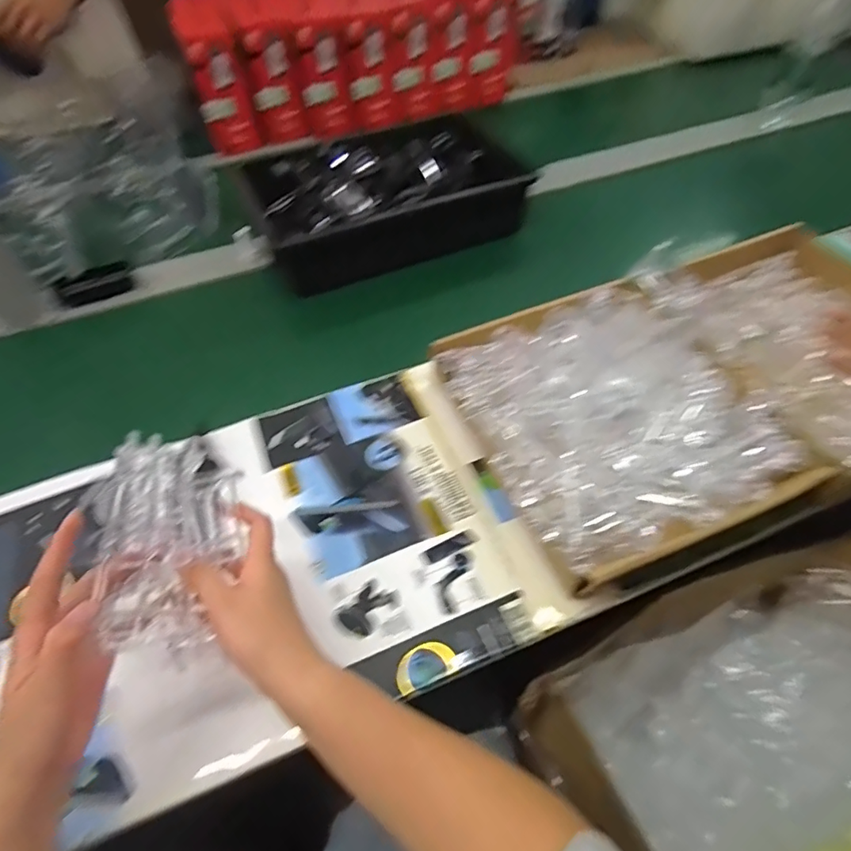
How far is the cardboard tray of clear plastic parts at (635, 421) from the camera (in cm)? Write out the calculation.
Endpoints: (507, 494), (760, 376)
True size ≈ 28.3 cm
Apparent size = √((760 - 507)² + (494 - 376)²) = 279 px
Focal length ≈ 510 px
Distance = focal length · true size / apparent size = 510 · 28.3 / 279 = 51.7 cm
